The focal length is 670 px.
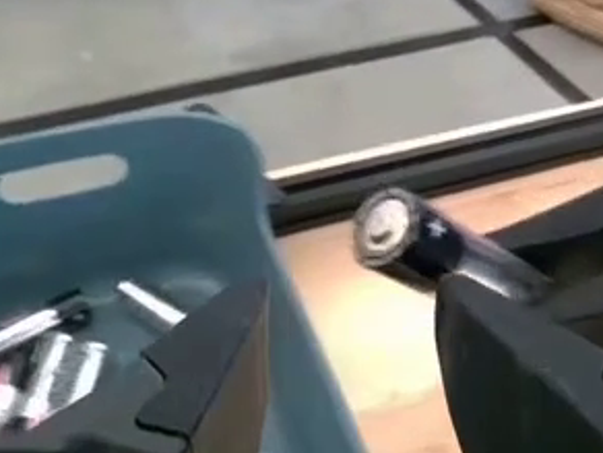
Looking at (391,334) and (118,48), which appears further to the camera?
(118,48)

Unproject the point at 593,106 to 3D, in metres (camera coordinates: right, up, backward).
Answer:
(0.162, 0.067, -0.370)

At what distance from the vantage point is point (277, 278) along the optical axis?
0.781 feet

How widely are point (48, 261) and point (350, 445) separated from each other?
0.477 ft

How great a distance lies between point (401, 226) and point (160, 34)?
6.749 feet

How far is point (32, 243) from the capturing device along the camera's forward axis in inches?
10.27

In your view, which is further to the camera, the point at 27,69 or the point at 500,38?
the point at 500,38

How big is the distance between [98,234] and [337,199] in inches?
4.43

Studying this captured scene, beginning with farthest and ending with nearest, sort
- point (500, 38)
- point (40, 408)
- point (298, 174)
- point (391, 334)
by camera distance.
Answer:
point (500, 38) → point (298, 174) → point (391, 334) → point (40, 408)

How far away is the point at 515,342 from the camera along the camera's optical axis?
80 millimetres

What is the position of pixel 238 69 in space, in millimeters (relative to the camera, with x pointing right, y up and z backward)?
(-183, 453, -1904)

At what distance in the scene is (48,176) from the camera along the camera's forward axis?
0.254 m

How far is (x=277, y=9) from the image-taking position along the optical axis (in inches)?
84.60

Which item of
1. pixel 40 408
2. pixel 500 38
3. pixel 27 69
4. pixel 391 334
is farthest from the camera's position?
pixel 500 38

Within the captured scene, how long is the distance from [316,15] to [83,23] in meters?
0.740

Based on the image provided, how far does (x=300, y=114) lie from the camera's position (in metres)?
1.759

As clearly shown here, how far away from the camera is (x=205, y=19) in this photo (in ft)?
6.852

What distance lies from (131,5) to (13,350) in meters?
2.090

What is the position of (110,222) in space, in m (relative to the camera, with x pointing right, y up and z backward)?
(-0.077, 0.002, -0.268)

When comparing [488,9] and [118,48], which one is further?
[488,9]

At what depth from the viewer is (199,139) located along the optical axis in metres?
0.253

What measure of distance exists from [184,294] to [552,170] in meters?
0.207

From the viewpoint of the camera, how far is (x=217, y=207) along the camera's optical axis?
0.878 feet
